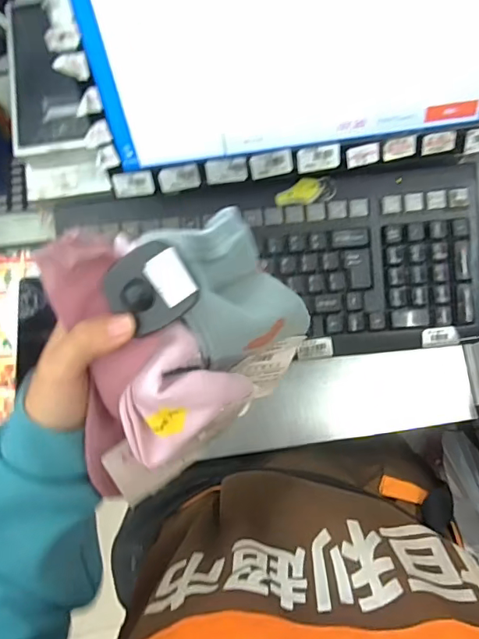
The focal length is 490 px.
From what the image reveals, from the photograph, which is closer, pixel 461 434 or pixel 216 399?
pixel 216 399

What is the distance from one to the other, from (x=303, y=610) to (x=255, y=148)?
325 mm

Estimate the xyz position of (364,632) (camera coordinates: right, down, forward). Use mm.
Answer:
(65, 163, 253)

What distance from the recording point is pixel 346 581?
1.008ft

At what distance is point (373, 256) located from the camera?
1.463ft

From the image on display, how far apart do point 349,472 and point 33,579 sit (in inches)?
13.39

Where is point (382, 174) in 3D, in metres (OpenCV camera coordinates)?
(0.129, -0.131, 0.445)

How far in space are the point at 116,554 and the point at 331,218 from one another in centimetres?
44.2

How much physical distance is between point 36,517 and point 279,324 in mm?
185

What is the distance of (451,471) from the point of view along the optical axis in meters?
0.775

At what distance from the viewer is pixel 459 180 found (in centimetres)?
44.4

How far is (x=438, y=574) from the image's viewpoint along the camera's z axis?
0.957 ft

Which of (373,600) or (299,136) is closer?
(373,600)

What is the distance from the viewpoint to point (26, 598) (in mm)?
287

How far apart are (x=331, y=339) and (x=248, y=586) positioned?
228 millimetres

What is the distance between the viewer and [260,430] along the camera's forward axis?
582 millimetres

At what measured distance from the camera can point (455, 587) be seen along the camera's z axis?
0.924ft

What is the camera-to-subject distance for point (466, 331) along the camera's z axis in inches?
17.60

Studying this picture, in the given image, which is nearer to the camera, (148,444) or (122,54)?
(148,444)

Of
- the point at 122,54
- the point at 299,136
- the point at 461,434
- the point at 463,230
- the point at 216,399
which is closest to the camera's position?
the point at 216,399

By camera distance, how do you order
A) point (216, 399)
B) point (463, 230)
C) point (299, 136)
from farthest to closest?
1. point (463, 230)
2. point (299, 136)
3. point (216, 399)

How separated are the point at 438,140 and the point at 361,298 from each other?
0.141m

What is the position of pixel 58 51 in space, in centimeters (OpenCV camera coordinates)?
(-12.1, -17.9, 32.5)
